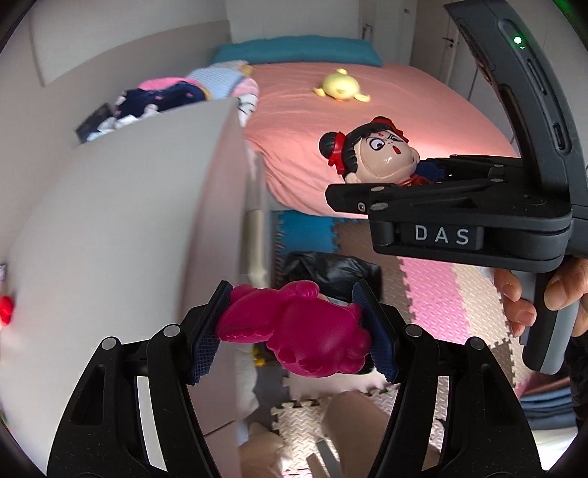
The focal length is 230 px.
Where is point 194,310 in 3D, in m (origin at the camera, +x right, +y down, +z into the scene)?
(-0.043, 0.031, 0.090)

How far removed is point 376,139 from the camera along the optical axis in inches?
5.02

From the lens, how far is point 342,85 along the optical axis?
2.886 ft

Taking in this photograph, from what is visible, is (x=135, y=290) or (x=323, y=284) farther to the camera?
(x=323, y=284)

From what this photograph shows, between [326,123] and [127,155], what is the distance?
72.9cm

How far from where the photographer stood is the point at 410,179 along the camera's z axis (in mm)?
131

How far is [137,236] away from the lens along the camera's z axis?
0.185 m

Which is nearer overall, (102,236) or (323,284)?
(102,236)

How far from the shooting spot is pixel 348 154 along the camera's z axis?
5.27 inches

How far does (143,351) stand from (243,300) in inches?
1.94

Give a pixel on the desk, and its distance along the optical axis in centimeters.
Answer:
[143, 227], 19.0 centimeters

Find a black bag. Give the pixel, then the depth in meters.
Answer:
(330, 266), 0.747 meters

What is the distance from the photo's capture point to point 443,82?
1.741 m

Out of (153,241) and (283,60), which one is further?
(283,60)

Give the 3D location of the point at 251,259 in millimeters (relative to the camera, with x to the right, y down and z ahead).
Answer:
(-98, 47, 531)

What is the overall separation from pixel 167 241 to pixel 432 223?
19.4 cm

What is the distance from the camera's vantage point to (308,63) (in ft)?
4.681

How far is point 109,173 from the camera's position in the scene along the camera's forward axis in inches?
9.94

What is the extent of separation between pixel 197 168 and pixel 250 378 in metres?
0.659

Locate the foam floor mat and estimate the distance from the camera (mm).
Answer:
(434, 290), 873 mm
